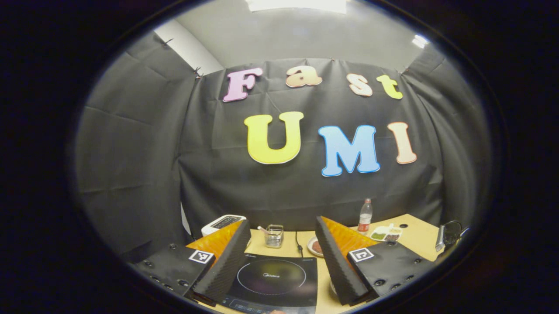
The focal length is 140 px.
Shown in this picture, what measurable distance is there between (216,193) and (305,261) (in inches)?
25.99

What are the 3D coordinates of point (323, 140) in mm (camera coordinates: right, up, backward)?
(251, 124, -758)

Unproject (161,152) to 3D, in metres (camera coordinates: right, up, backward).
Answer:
(-0.748, 0.053, -0.651)

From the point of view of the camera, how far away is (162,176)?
2.064 feet

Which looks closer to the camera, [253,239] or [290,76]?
[253,239]

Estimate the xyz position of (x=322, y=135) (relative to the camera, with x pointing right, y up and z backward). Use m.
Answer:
(0.245, 0.156, -0.761)

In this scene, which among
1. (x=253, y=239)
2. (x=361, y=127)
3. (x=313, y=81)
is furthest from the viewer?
(x=313, y=81)

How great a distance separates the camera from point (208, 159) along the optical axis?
2.641ft

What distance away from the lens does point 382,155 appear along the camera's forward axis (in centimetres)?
68.2

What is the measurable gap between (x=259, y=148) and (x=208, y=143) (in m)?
0.355

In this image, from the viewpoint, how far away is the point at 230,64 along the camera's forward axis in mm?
2051

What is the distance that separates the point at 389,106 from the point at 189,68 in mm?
1760

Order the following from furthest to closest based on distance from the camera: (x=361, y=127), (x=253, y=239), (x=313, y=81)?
(x=313, y=81), (x=361, y=127), (x=253, y=239)

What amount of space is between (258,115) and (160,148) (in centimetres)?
68.7

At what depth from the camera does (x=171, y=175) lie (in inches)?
27.91

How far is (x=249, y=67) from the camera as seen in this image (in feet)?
3.093

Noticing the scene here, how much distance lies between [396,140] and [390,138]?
4.9 cm

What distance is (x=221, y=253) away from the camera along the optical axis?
0.239 feet

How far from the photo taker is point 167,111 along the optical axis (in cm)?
68.6

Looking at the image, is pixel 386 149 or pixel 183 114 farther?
pixel 183 114

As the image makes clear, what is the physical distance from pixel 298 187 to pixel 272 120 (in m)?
0.471

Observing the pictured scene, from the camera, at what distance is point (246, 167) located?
780mm

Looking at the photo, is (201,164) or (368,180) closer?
(368,180)
